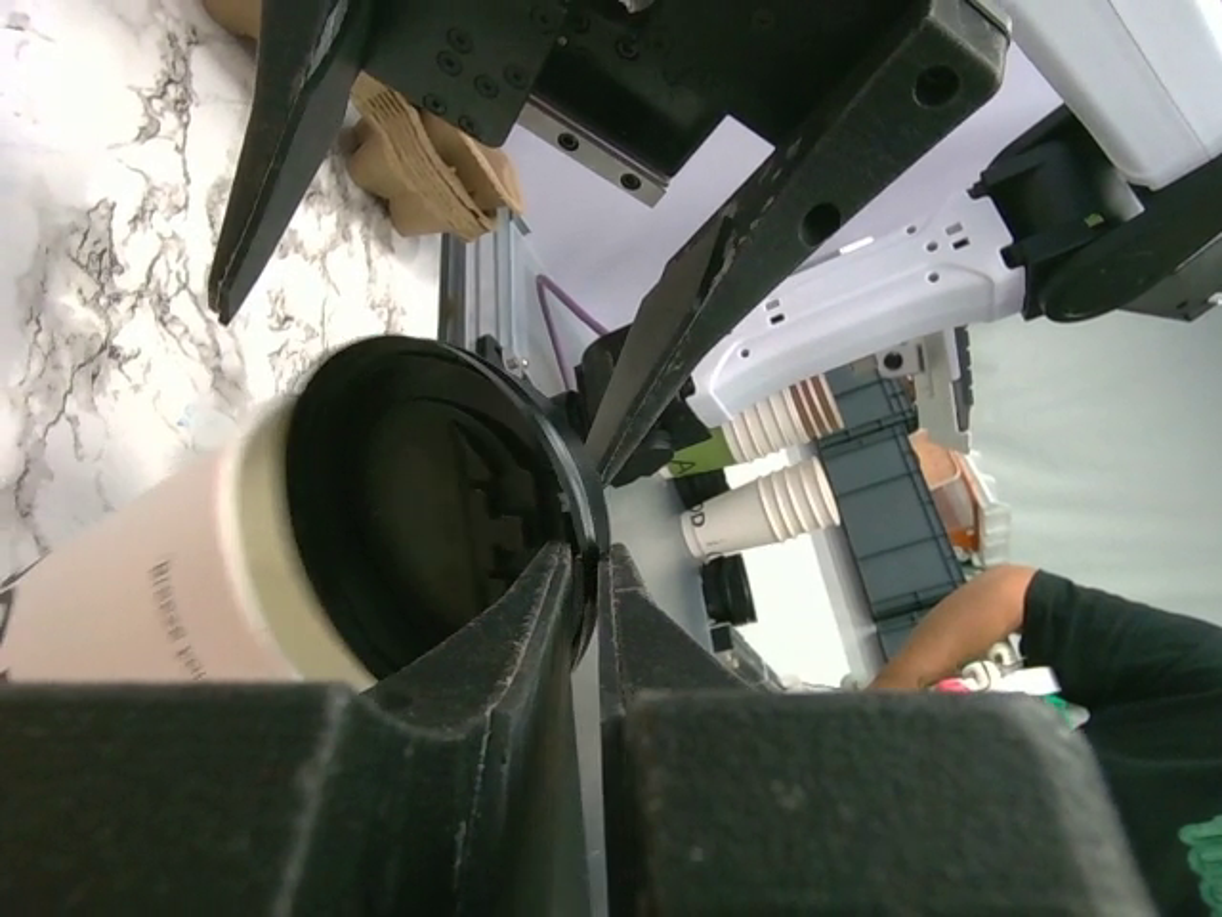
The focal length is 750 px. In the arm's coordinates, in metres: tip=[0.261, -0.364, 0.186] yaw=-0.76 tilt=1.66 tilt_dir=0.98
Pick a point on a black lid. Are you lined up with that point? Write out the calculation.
Black lid: at (430, 469)
Spot straight below the gripper: (584, 561)
Gap right in the image ~ -0.018 m
Gap up in the image ~ 0.029 m
Image right, in the arm's axes = (cos(yaw), sin(yaw)) = (cos(-0.76), sin(-0.76)) = (0.725, -0.689)
Image up, in the arm's axes = (-sin(yaw), cos(yaw)) = (0.689, 0.725)
Move = gap right * image right + gap up * image up = -0.018 * (0.725, -0.689) + 0.029 * (0.689, 0.725) = (0.007, 0.033) m
Goal = tip + move = (0.261, -0.364) + (0.007, 0.033) = (0.268, -0.331) m
Length of the move = sqrt(0.007**2 + 0.033**2) = 0.034 m
Lined up (within 0.02 m)? 0.034 >= 0.02, so no
